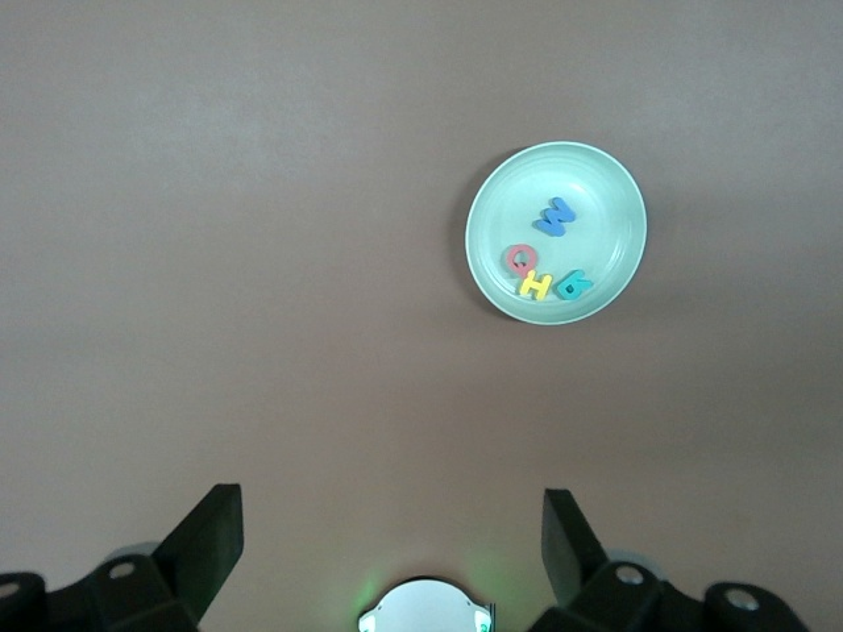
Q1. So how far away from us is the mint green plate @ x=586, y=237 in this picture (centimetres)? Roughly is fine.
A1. 58

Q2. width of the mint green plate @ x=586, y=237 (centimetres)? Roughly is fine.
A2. 20

